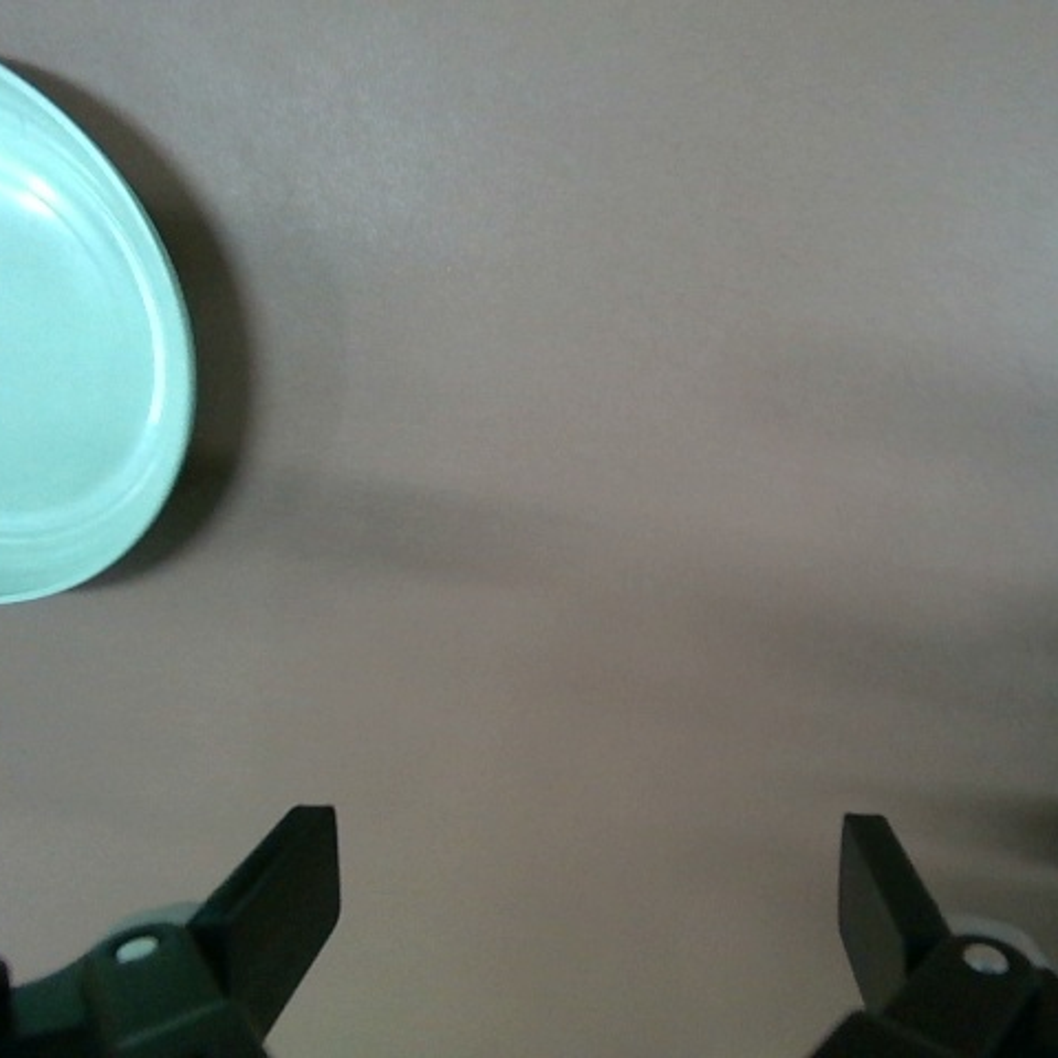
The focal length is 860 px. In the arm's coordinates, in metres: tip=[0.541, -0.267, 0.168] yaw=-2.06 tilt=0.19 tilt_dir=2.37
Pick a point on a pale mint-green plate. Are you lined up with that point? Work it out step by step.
Pale mint-green plate: pixel (60, 336)
Going straight down, the gripper lands at: (640, 579)
Offset right in the image ≈ -0.212 m
Offset up in the image ≈ 0.096 m
Image right, in the arm's axes = (cos(yaw), sin(yaw)) = (cos(-2.06), sin(-2.06)) = (-0.470, -0.883)
Image up, in the arm's axes = (-sin(yaw), cos(yaw)) = (0.883, -0.470)
Move = offset right * image right + offset up * image up = -0.212 * (-0.470, -0.883) + 0.096 * (0.883, -0.470) = (0.184, 0.142) m
Target = tip + move = (0.541, -0.267) + (0.184, 0.142) = (0.725, -0.125) m
Length of the move = sqrt(0.184^2 + 0.142^2) = 0.232 m
Lined up (within 0.02 m)? 0.232 >= 0.02, so no
